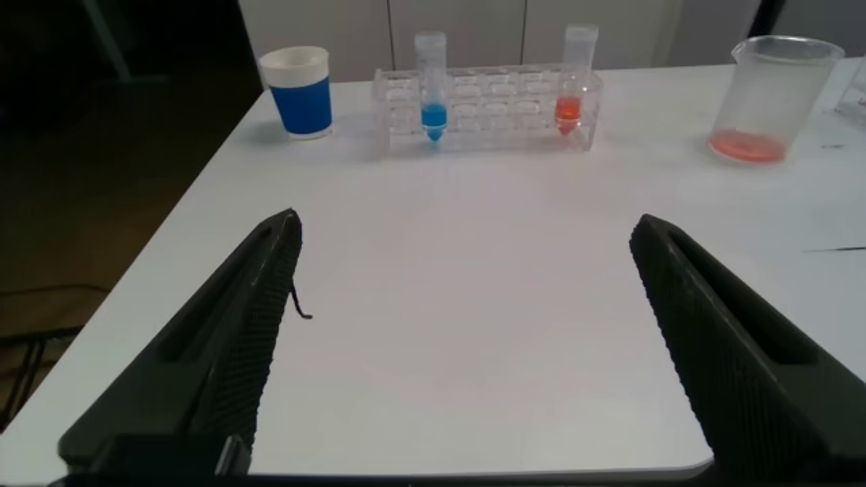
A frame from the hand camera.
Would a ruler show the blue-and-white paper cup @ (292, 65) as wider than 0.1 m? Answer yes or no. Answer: No.
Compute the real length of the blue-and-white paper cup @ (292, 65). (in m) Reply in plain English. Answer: Measured along its longest side, the blue-and-white paper cup @ (292, 65) is about 0.106 m.
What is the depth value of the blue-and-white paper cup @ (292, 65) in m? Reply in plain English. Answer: In this image, the depth of the blue-and-white paper cup @ (292, 65) is roughly 0.519 m.
